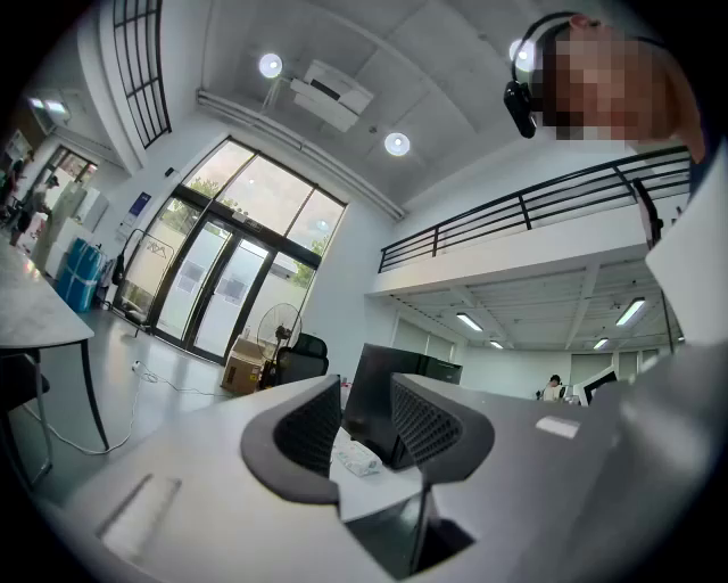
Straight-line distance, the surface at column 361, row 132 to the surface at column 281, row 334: 15 ft.
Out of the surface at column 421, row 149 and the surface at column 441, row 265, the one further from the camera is the surface at column 421, row 149.
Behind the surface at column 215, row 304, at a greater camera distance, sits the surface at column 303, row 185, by 4 ft.
